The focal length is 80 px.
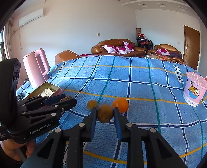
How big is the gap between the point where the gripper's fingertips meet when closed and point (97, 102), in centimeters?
6.9

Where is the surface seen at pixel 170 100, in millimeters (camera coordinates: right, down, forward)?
(193, 34, 171)

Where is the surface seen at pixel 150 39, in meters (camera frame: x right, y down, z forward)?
(2.307, -2.490, 2.903)

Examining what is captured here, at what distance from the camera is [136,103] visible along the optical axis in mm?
191

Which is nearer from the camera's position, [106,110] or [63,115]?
[106,110]

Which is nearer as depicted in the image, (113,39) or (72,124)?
(72,124)

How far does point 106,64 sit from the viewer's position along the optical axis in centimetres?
34.3

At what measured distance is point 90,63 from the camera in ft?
1.221

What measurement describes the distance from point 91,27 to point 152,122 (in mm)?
2864

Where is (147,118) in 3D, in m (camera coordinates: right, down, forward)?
(0.094, 0.065, 0.148)

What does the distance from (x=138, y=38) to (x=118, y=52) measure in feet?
6.450

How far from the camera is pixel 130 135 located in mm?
62

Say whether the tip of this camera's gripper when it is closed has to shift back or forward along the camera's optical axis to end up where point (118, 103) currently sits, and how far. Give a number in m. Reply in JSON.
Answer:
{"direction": "forward", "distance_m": 0.043}

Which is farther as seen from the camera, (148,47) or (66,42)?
(148,47)

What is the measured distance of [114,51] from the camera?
208.5cm

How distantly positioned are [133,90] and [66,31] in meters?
2.486

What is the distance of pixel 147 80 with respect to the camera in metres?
0.256

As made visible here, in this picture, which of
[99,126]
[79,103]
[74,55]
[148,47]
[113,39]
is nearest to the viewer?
[99,126]

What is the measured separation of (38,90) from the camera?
25.1 cm

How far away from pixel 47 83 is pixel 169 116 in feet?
1.418

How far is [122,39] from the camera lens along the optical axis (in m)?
2.677

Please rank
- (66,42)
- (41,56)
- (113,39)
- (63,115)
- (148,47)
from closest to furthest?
(63,115) → (41,56) → (66,42) → (113,39) → (148,47)

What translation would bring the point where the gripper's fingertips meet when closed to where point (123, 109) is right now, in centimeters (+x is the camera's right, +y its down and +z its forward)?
(3.9, 0.8, 3.6)

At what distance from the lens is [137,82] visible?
25.8 centimetres

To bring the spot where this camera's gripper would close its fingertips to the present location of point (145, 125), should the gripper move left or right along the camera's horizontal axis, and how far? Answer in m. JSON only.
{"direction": "right", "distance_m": 0.084}

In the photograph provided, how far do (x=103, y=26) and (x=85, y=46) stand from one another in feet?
3.510

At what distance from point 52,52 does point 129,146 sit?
2.464 metres
